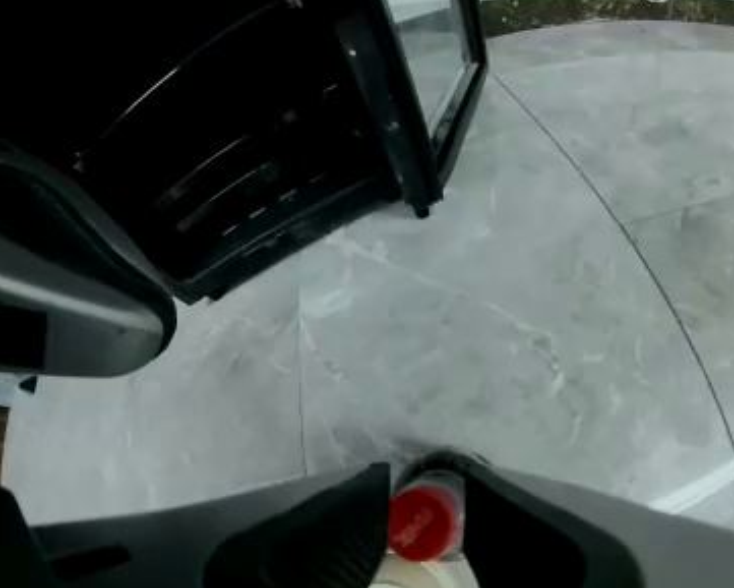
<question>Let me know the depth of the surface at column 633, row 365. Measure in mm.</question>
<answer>That's 210 mm.</answer>
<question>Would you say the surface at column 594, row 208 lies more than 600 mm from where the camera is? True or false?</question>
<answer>false</answer>
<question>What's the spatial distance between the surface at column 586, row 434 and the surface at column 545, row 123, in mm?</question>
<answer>~452 mm</answer>
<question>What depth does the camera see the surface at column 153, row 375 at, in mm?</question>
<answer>Depth: 483 mm.</answer>
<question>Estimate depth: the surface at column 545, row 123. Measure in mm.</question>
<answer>It's 400 mm away.</answer>
